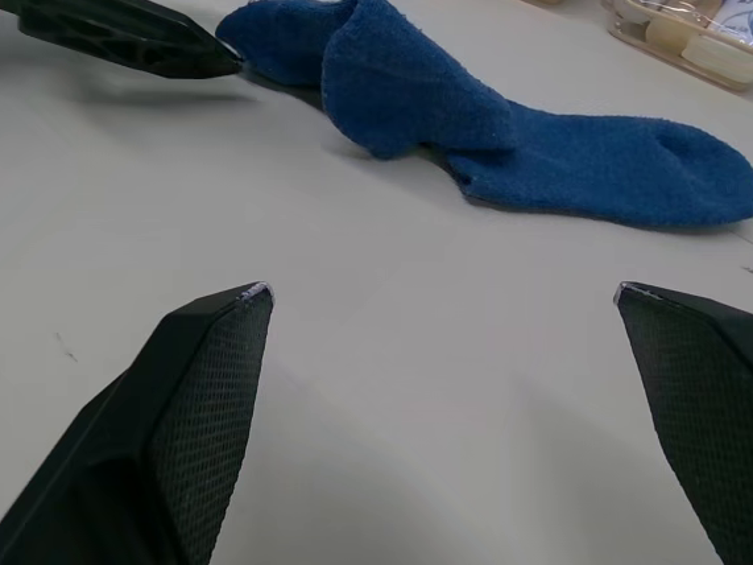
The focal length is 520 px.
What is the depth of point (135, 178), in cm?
17.4
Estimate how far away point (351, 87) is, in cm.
18.9
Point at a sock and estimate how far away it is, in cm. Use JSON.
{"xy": [397, 95], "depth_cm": 19.6}
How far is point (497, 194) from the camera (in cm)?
20.8
